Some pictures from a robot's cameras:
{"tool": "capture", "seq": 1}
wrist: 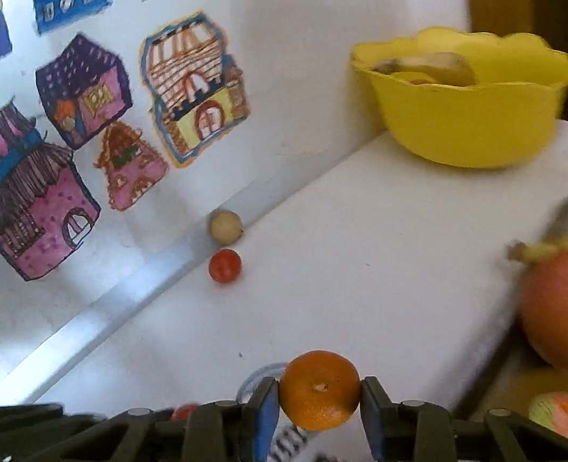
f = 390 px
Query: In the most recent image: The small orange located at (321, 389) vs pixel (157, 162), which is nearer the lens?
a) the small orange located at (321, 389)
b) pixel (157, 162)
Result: a
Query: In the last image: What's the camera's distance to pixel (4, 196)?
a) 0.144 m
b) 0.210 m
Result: b
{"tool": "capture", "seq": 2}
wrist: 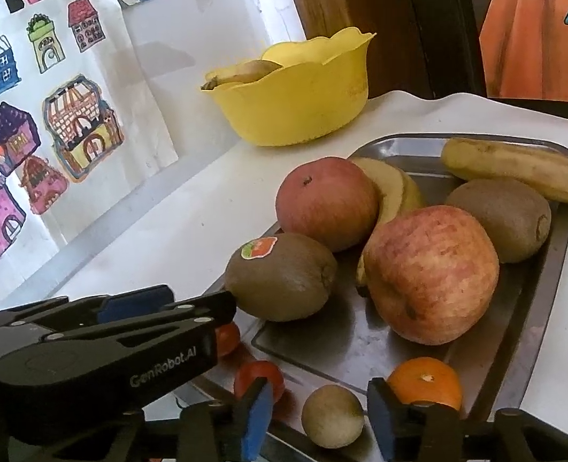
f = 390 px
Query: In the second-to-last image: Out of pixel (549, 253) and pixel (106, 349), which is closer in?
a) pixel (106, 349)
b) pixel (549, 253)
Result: b
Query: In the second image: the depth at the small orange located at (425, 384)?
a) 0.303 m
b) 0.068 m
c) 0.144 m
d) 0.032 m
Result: c
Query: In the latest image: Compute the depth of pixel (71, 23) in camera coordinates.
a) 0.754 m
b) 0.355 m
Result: b
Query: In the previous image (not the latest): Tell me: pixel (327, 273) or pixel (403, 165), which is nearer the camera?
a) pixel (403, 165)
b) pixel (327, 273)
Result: b
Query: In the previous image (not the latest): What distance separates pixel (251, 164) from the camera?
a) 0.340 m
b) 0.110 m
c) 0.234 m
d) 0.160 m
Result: a
